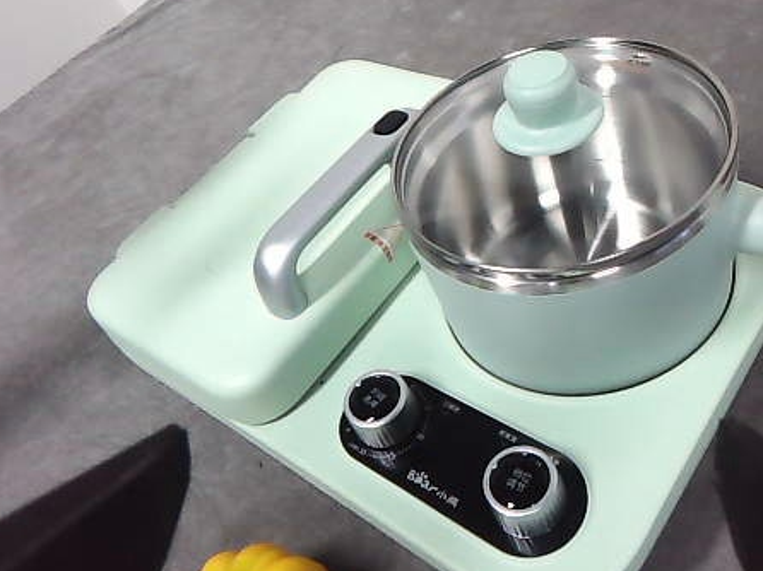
width of the lid at (x=561, y=166) in scene: 4.0 inches
